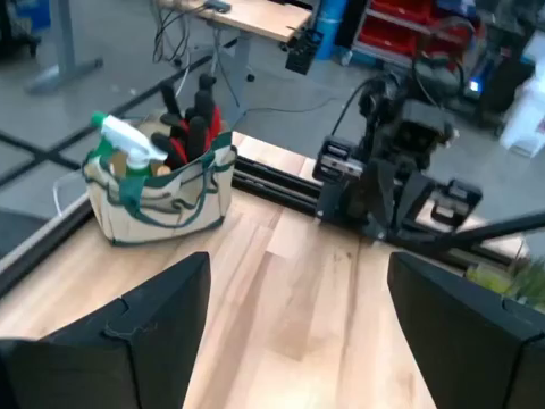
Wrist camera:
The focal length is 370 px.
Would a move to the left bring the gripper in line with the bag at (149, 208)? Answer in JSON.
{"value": true}
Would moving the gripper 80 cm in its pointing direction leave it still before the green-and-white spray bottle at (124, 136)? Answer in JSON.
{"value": false}
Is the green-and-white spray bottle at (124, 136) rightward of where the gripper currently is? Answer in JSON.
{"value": false}
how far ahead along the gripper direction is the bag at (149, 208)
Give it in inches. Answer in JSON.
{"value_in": 12.3}
